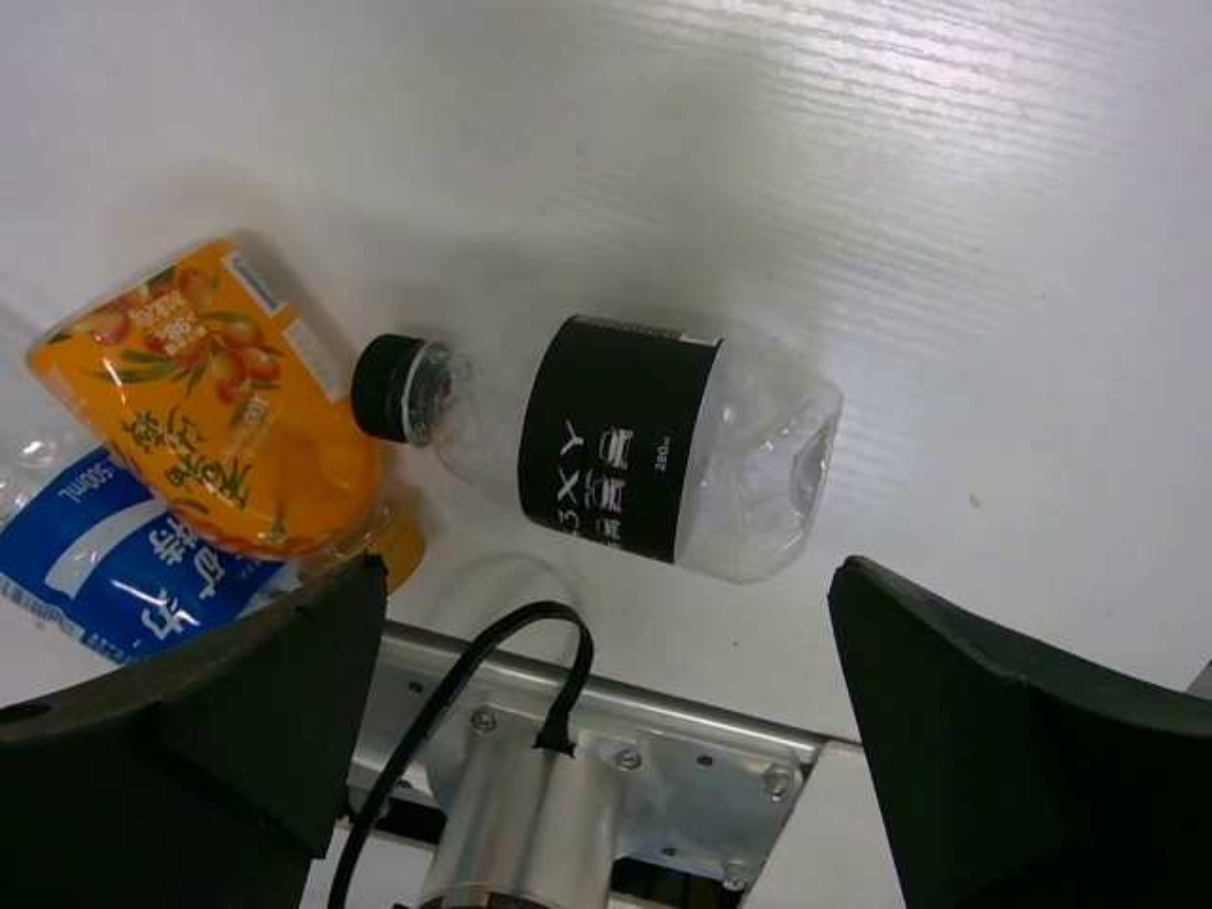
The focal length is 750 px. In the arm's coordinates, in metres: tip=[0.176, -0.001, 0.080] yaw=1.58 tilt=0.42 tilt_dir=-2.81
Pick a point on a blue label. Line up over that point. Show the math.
Blue label: pixel (95, 557)
Where the gripper would land: (630, 479)
Offset right in the picture ~ -0.165 m
Offset up in the picture ~ -0.040 m
Picture right, in the arm's axes = (cos(yaw), sin(yaw)) = (cos(1.58), sin(1.58)) = (-0.009, 1.000)
Picture up, in the arm's axes = (-sin(yaw), cos(yaw)) = (-1.000, -0.009)
Move = offset right * picture right + offset up * picture up = -0.165 * (-0.009, 1.000) + (-0.040) * (-1.000, -0.009) = (0.041, -0.165) m
New position = tip + move = (0.176, -0.001) + (0.041, -0.165) = (0.217, -0.166) m
Distance to move = sqrt(0.041**2 + (-0.165)**2) = 0.170 m
Lined up before the move (within 0.02 m)? 0.170 >= 0.02, so no
